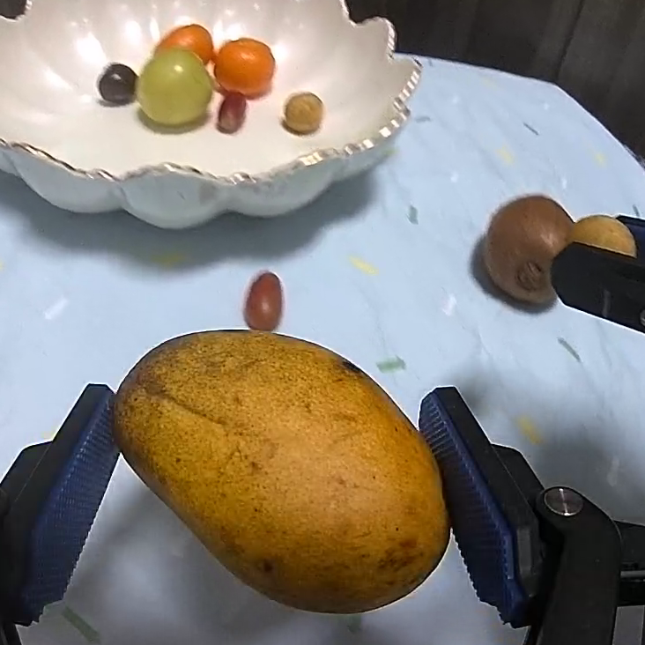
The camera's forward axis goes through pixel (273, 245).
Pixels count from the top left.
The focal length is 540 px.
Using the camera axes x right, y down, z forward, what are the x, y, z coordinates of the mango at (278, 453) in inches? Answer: (0.1, 1.3, 3.5)
